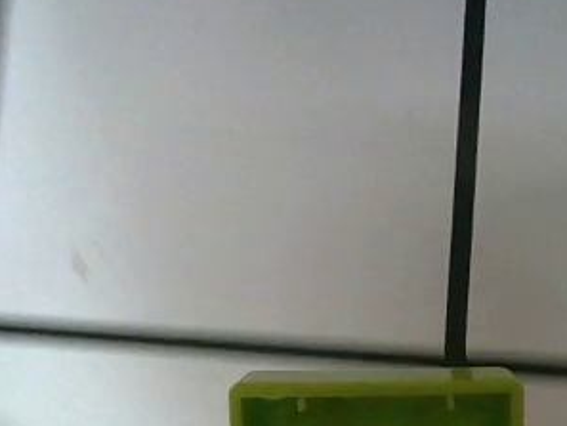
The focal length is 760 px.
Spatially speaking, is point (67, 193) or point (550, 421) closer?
point (550, 421)

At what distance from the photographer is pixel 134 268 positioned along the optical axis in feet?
0.497

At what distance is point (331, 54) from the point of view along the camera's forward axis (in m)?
0.150

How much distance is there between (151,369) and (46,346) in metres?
0.022

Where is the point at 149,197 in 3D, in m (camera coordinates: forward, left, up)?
(0.153, 0.026, 0.003)

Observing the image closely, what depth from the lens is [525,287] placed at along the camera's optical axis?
133mm

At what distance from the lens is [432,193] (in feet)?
0.460

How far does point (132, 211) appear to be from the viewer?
15.4cm

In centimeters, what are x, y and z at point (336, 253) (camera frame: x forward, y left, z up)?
(14.2, -1.0, -0.8)

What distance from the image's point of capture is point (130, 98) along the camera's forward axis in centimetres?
15.8

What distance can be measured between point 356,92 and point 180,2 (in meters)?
0.041

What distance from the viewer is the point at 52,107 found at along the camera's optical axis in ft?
0.530

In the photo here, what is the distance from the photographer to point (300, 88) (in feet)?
0.491

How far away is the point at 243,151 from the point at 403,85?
3.3cm

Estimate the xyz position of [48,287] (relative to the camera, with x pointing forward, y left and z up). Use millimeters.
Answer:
(155, 47, -15)

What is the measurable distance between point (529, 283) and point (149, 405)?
0.076 metres

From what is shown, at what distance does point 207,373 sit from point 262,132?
0.048 meters

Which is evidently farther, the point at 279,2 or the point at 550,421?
the point at 279,2

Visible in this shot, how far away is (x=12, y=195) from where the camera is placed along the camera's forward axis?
0.526 feet

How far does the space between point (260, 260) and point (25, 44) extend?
68 millimetres
